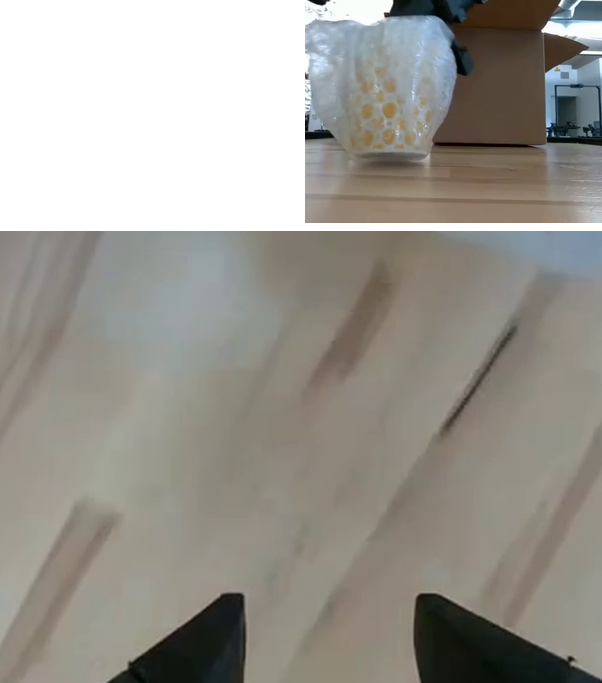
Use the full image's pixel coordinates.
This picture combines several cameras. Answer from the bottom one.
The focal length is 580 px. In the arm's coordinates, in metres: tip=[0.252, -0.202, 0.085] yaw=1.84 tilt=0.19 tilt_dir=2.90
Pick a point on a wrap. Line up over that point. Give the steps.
Wrap: at (601, 235)
Spot straight below the gripper: (289, 535)
Offset right in the picture ≈ 0.098 m
Offset up in the picture ≈ 0.095 m
Picture right, in the arm's axes = (cos(yaw), sin(yaw)) = (cos(1.84), sin(1.84)) = (-0.266, 0.964)
Picture up, in the arm's axes = (-sin(yaw), cos(yaw)) = (-0.964, -0.266)
Move = offset right × picture right + offset up × picture up = 0.098 × (-0.266, 0.964) + 0.095 × (-0.964, -0.266) = (-0.118, 0.069) m
Goal = tip + move = (0.252, -0.202) + (-0.118, 0.069) = (0.134, -0.133) m
Distance to move = √((-0.118)² + 0.069²) = 0.137 m
Already lined up (within 0.02 m)? 0.137 ≥ 0.02, so no
